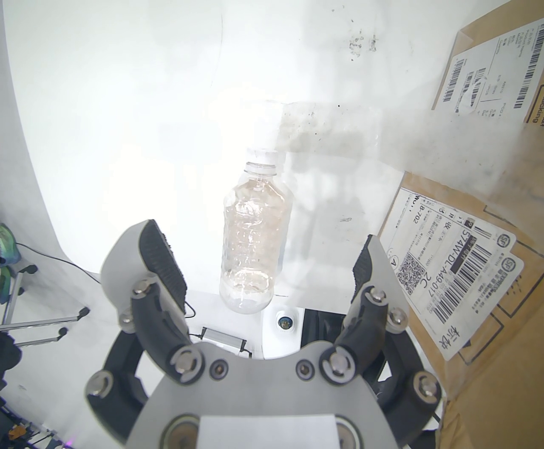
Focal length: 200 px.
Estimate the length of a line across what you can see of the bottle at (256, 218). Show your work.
Physical span ≈ 17.2 cm
Endpoints: (251, 313), (260, 149)
Span in the image = √((260 - 251)² + (313 - 149)²) = 164 px
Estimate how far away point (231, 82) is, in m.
0.193
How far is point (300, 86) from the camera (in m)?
0.188
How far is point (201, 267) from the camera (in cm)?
29.3
